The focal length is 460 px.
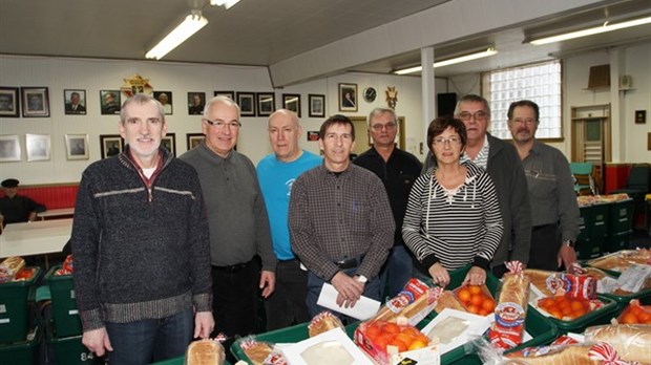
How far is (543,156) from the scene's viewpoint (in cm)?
312

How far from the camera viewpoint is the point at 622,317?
60.8 inches

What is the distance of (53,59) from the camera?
830cm

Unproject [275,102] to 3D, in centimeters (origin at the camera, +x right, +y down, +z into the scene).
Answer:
(-113, -182, 1046)

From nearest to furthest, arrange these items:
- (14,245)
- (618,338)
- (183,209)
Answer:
(618,338) < (183,209) < (14,245)

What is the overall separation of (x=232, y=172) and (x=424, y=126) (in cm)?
443

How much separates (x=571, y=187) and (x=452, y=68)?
9073mm

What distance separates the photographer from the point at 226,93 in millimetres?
9883

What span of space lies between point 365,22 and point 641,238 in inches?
223

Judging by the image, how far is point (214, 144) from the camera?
8.04ft

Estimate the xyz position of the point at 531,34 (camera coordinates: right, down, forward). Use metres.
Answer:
(3.32, -2.39, 7.42)

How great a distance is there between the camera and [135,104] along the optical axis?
186cm

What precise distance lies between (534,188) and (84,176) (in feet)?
8.81

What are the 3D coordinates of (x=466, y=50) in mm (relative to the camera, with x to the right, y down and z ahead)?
(2631, -2455, 8586)

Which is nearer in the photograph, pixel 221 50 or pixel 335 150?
pixel 335 150

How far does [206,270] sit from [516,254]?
1.65 m

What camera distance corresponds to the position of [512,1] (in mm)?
4875

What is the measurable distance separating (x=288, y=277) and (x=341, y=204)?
2.50ft

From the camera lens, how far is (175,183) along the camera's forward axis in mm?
1923

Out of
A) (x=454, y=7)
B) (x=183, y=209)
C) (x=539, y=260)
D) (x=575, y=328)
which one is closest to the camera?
(x=575, y=328)

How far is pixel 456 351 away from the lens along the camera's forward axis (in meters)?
1.29

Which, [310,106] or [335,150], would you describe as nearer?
[335,150]

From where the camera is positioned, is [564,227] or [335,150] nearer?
[335,150]
